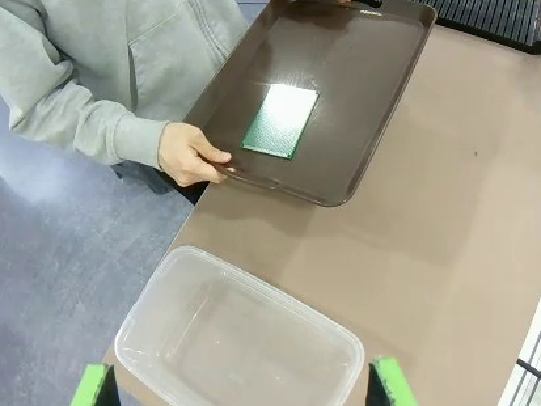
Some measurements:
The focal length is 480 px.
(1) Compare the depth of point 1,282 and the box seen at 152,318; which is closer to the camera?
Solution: the box seen at 152,318
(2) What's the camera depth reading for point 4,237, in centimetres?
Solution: 204.8cm
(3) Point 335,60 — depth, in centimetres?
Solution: 73.1cm
